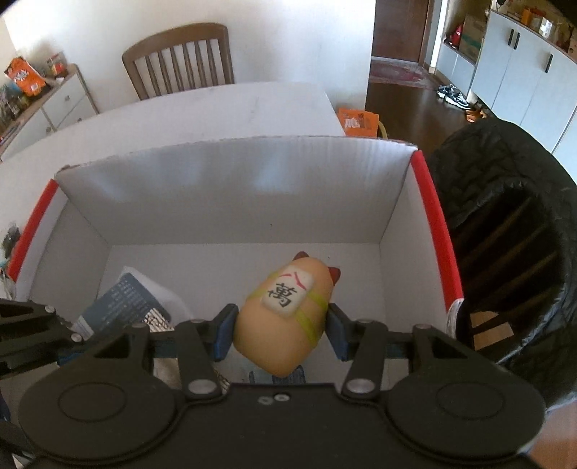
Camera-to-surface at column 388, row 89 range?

Roughly 1799 mm

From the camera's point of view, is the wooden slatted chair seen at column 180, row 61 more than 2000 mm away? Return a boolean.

False

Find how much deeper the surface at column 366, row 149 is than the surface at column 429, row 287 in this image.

Roughly 25 mm

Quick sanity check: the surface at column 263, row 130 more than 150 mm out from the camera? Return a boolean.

True

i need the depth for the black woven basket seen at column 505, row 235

Roughly 379 mm

